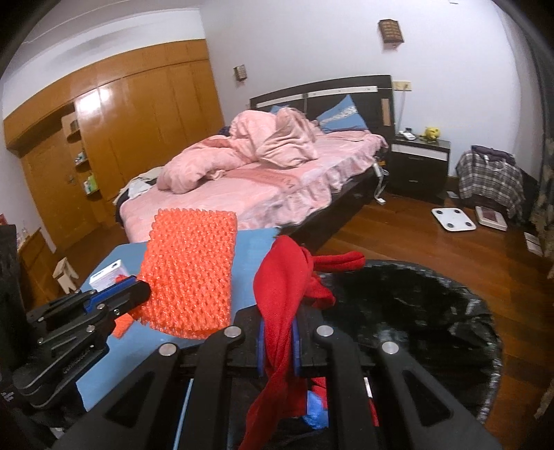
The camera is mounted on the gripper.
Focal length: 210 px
Of the surface at (328, 239) and the surface at (212, 134), the camera is farther from the surface at (212, 134).
Of the surface at (142, 122) and the surface at (129, 300), the one in front from the camera's view is the surface at (129, 300).
A straight line from the surface at (142, 122) to the surface at (129, 300) would be 3.34 metres long.
The z-distance from the camera to the surface at (149, 300) is 0.15 metres.
Looking through the camera, the surface at (300, 91) is about 1.98 metres away.
The camera depth at the surface at (292, 87) is 2.05 metres.
